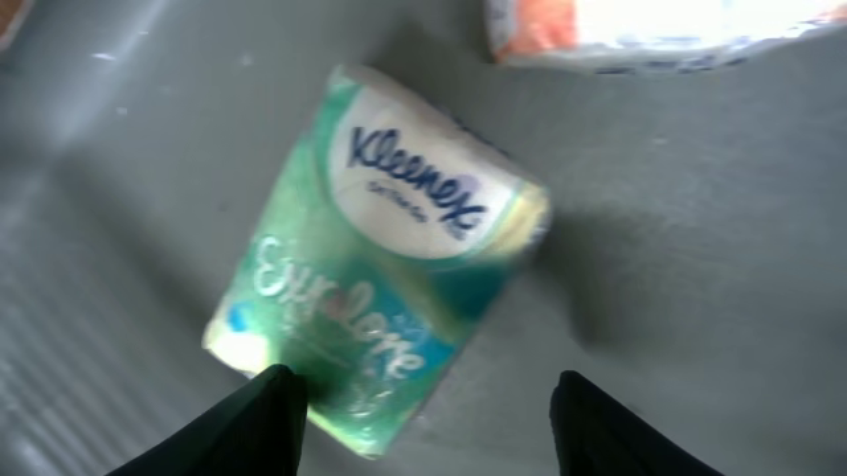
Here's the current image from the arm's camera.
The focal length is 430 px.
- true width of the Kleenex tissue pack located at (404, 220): 2in
